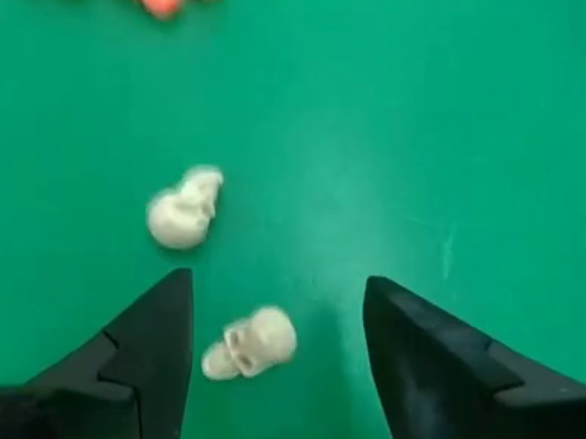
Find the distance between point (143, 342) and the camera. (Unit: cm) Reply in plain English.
It's about 7.0 cm away.
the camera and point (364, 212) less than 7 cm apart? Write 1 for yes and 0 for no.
0
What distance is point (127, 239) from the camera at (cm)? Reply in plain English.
Maybe 13.9 cm.
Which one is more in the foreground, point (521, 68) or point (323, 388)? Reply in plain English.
point (323, 388)
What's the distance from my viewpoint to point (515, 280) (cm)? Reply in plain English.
14.6 cm, roughly.
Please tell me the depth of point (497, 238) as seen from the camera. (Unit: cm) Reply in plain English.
Around 15.0 cm.
